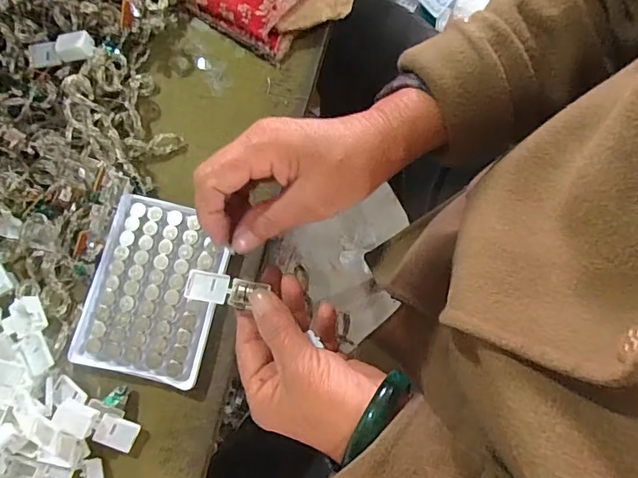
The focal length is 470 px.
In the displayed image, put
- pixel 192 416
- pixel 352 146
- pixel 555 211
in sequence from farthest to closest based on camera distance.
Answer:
pixel 192 416, pixel 352 146, pixel 555 211

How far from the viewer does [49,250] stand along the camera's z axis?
1.168ft

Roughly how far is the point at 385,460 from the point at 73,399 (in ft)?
0.712

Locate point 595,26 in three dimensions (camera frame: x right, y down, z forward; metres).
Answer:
(0.163, -0.125, 0.277)

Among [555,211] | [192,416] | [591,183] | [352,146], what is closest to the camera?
[591,183]

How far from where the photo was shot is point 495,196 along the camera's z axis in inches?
10.55

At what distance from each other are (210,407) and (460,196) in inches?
11.02

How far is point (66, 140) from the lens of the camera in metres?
0.353

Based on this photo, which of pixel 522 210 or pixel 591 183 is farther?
pixel 522 210

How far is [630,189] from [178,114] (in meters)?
0.327

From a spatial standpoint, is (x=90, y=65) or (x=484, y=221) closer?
(x=484, y=221)

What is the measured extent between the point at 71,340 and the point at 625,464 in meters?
0.333

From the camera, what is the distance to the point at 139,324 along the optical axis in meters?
0.340

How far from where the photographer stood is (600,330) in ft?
0.646

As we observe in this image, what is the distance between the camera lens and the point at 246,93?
1.292 ft

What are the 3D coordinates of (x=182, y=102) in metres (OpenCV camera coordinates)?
(-0.115, -0.114, 0.395)

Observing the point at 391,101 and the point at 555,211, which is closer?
the point at 555,211

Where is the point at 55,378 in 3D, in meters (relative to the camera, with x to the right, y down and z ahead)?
(-0.190, 0.100, 0.339)

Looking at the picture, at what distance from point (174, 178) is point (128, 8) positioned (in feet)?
0.437

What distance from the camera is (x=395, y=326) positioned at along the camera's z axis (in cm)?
44.9

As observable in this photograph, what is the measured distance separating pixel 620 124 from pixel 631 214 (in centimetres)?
3.7

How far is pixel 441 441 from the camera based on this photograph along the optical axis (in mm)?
267

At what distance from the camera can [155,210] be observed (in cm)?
35.8
